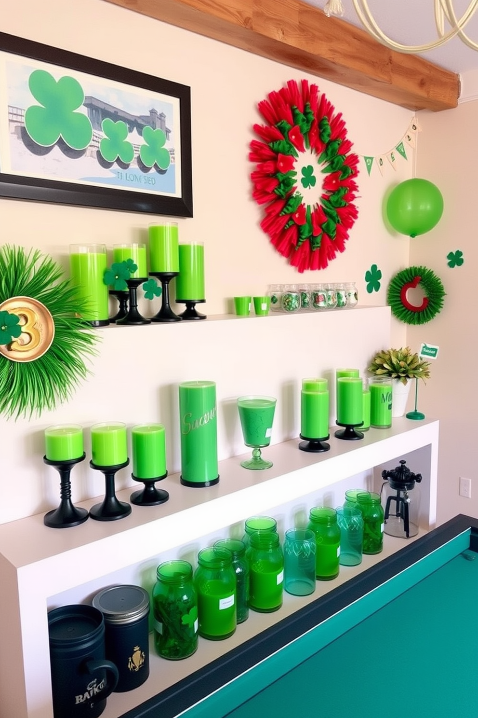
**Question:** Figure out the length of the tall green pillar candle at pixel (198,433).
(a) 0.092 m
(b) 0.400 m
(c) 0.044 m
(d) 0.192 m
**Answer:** d

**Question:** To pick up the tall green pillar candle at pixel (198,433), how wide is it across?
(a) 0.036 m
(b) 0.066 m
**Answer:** b

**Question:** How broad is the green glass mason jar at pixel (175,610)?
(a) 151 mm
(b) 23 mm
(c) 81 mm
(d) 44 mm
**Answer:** c

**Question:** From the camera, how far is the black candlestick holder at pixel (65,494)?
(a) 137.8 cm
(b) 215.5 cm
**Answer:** a

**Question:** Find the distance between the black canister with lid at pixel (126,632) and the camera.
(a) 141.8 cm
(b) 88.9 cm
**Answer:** a

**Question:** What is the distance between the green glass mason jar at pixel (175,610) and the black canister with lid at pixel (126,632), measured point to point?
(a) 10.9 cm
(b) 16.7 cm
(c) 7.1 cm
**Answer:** a

